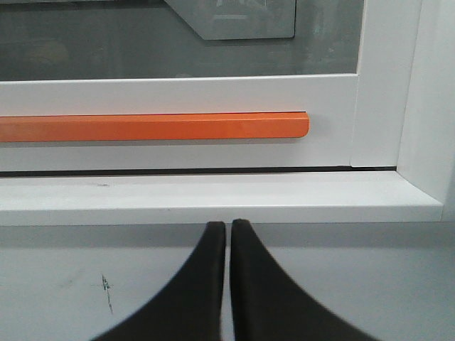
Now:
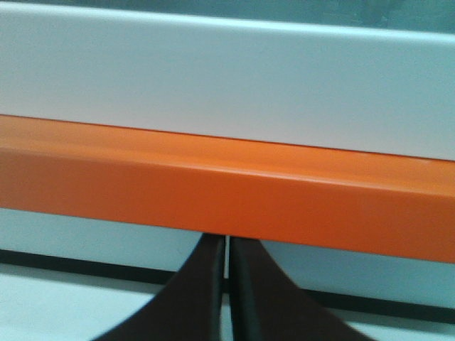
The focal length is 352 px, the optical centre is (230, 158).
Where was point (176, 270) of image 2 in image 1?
[175, 169]
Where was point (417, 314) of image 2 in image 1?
[269, 172]
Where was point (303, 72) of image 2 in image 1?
[211, 85]
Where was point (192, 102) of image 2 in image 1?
[177, 98]
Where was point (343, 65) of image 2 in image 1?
[222, 82]
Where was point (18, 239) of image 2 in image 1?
[110, 162]
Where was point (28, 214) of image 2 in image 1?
[115, 149]
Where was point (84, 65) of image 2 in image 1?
[141, 89]
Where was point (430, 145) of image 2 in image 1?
[252, 103]
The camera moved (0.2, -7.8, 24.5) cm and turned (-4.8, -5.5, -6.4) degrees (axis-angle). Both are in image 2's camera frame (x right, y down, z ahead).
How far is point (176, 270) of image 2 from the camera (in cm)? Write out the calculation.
Same point in image 1: (175, 169)
Lens distortion: small
With the camera's turn undone = (175, 169) rotated by (4.8, 5.5, 6.4) degrees = (210, 135)
Disparity in y = 135 − 270 = -135 px
Pixels from centre = 135 − 158 = -23 px
Depth = (focal length × move down − pixels from centre × move ahead) ÷ disparity = (352 × (-7.8) − (-23) × 24.5) ÷ (-135) = (-2745.6 − (-563.5)) ÷ (-135) = -2182.1 ÷ (-135) = 16.2 cm
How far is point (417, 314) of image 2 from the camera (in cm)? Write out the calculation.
Same point in image 1: (269, 172)
Lens distortion: small
With the camera's turn undone = (269, 172) rotated by (4.8, 5.5, 6.4) degrees = (303, 149)
Disparity in y = 149 − 314 = -165 px
Pixels from centre = 149 − 158 = -9 px
Depth = (focal length × move down − pixels from centre × move ahead) ÷ disparity = (352 × (-7.8) − (-9) × 24.5) ÷ (-165) = (-2745.6 − (-220.5)) ÷ (-165) = -2525.1 ÷ (-165) = 15.3 cm
